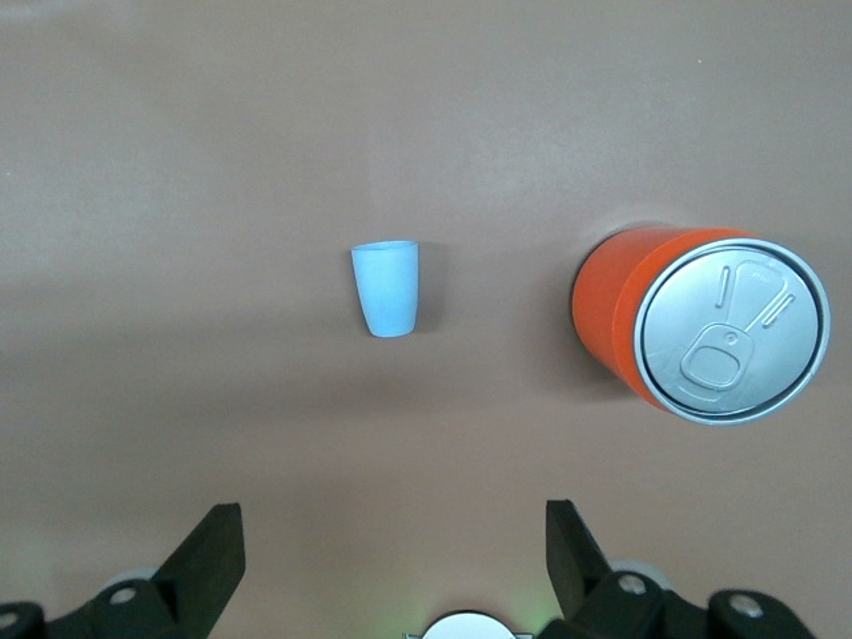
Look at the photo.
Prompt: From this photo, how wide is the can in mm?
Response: It's about 165 millimetres across.

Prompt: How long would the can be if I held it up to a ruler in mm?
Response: 243 millimetres end to end.

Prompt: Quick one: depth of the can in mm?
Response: 434 millimetres, roughly.

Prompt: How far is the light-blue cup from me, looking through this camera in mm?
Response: 567 millimetres from the camera.

